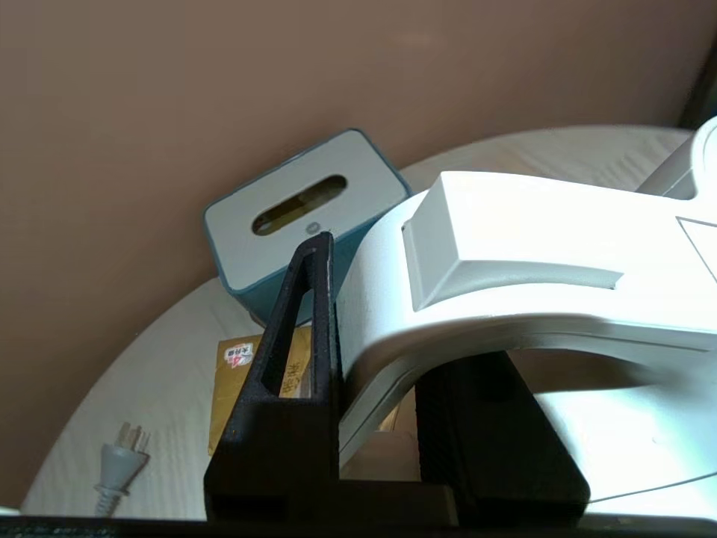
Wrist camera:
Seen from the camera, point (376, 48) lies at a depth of 42.2 centimeters.
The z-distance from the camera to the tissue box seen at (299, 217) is 41.9 centimeters.
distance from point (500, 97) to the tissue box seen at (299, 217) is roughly 27.4 centimeters
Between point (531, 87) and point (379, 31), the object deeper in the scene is point (531, 87).
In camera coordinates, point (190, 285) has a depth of 50.7 centimeters.
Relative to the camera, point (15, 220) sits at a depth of 36.8 centimeters.
